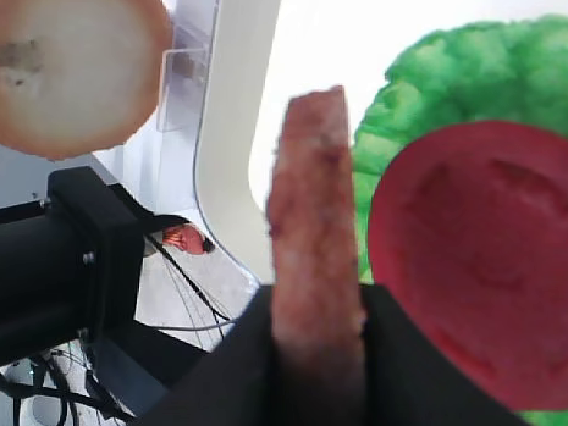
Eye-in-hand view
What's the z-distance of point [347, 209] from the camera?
roughly 9.3 centimeters

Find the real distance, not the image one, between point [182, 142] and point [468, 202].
roughly 20.4 centimeters

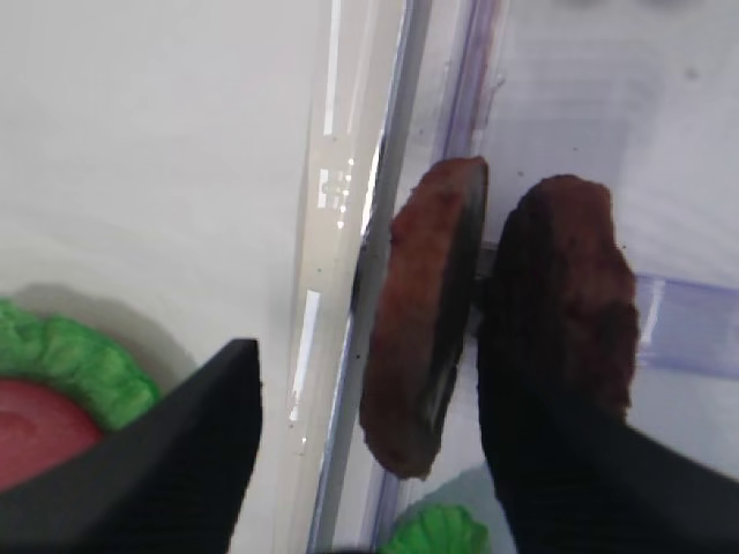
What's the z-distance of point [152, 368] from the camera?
roughly 21.3 centimeters

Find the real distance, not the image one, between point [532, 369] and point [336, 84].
roughly 13.0 centimeters

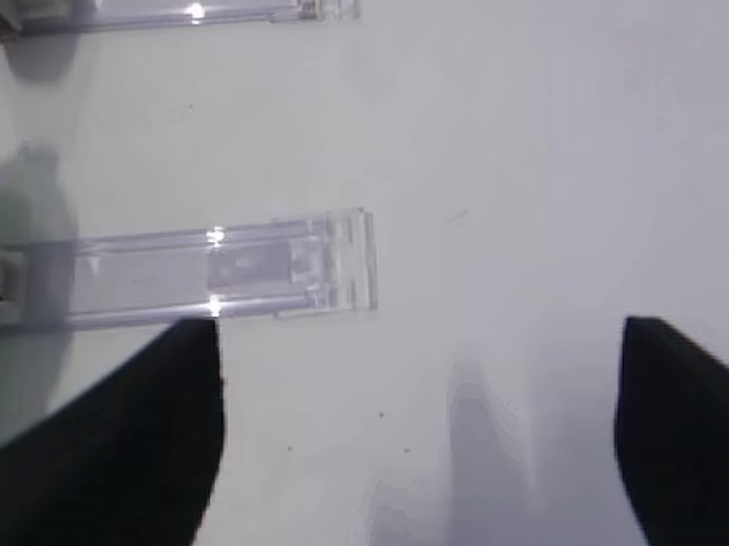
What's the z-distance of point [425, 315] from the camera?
roughly 29.1 centimeters

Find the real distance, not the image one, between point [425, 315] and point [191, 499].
roughly 18.5 centimeters

